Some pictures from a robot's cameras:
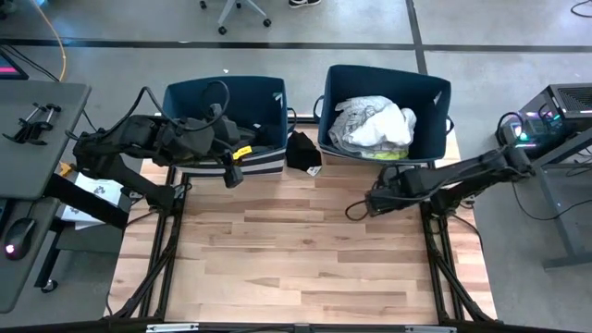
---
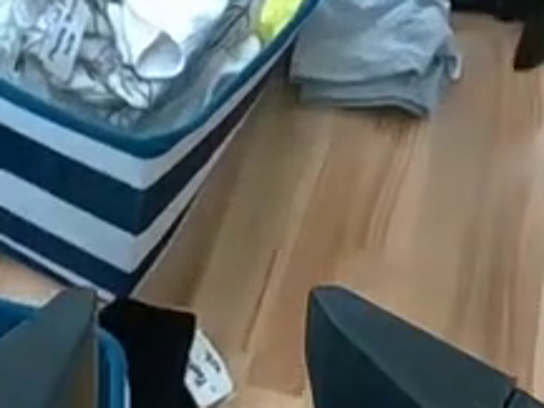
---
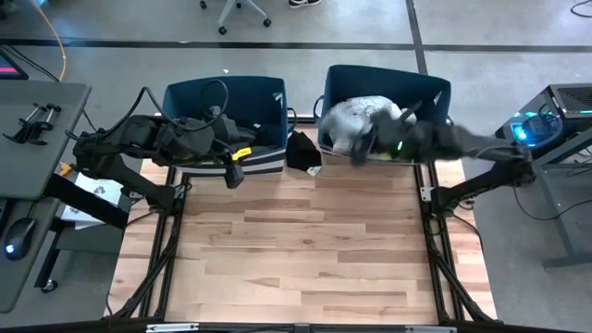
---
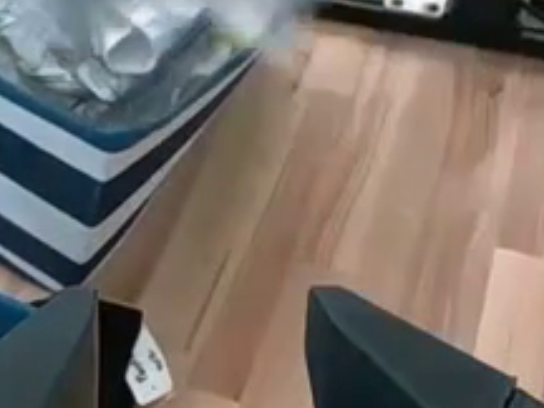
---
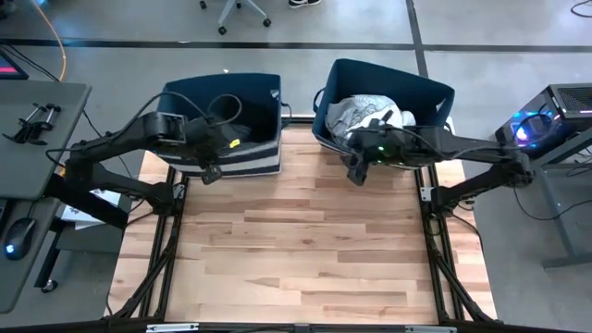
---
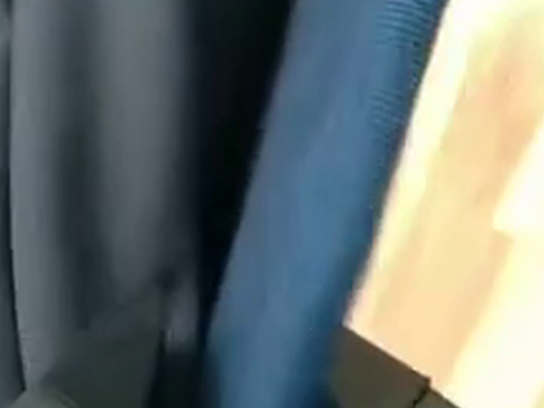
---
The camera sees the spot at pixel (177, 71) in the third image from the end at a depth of 17.7 inches.
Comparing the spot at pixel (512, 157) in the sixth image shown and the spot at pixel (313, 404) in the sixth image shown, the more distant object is the spot at pixel (512, 157) in the sixth image shown.
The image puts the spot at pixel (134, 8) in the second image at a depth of 18.5 inches.
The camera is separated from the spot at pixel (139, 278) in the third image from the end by 23.5 inches.
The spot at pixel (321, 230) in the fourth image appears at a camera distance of 24.8 inches.
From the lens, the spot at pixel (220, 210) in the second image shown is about 25.1 inches away.
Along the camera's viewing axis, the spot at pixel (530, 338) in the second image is 22.1 inches out.
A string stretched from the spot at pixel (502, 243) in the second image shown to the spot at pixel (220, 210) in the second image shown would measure 8.0 inches.
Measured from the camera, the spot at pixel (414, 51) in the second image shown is 27.0 inches away.
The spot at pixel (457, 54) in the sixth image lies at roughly 13.8 inches from the camera.
